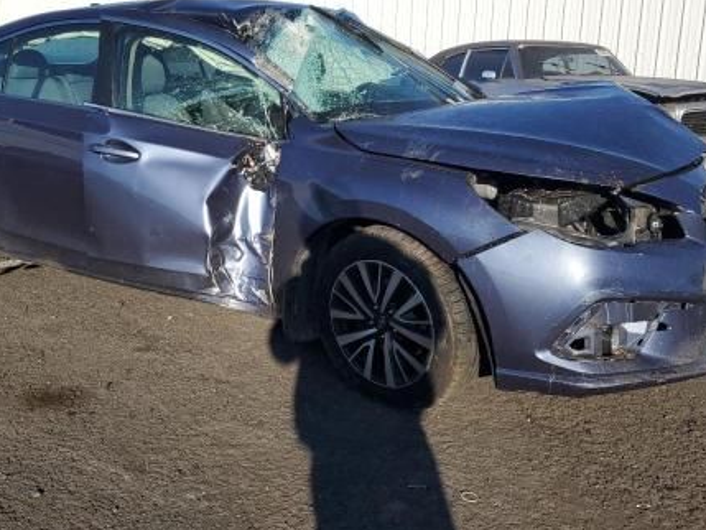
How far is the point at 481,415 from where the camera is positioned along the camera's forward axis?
3408 mm

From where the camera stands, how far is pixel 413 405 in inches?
131

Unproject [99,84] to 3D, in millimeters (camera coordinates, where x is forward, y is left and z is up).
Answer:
(3909, 1268, 901)

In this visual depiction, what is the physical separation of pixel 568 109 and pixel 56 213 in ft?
8.35

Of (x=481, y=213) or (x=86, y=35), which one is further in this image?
(x=86, y=35)

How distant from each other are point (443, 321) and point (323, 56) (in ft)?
5.11

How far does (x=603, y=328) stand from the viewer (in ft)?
9.63

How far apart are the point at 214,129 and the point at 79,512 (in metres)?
1.76

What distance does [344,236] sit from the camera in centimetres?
340

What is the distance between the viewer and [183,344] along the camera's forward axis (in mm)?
4085

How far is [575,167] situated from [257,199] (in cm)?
138

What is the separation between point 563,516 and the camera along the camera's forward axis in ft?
8.96

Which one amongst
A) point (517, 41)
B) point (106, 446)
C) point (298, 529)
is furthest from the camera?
point (517, 41)

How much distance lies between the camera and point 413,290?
319cm

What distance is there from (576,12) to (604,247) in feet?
37.7

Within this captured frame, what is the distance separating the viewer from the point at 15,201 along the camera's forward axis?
4201 mm

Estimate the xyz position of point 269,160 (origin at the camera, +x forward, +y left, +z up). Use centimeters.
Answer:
(350, 37, 46)

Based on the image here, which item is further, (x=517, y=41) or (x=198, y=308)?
(x=517, y=41)

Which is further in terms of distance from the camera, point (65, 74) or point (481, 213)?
point (65, 74)

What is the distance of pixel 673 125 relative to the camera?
3.60 m

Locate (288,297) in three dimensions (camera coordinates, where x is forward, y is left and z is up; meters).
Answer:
(3.54, 0.29, -0.14)

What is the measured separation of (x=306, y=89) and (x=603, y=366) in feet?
5.71

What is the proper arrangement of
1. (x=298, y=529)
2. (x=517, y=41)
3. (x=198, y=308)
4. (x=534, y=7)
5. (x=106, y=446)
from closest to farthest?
(x=298, y=529) < (x=106, y=446) < (x=198, y=308) < (x=517, y=41) < (x=534, y=7)
